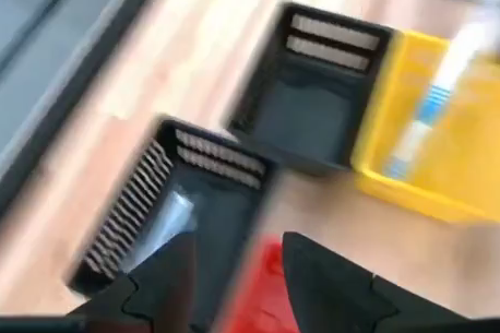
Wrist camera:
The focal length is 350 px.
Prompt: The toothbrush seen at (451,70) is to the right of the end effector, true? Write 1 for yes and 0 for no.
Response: 1

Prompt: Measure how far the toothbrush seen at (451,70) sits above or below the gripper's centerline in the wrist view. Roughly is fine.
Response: Nudge it 5 cm up.

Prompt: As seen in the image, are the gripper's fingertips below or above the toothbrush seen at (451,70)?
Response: In the image, the gripper's fingertips are below the toothbrush seen at (451,70).

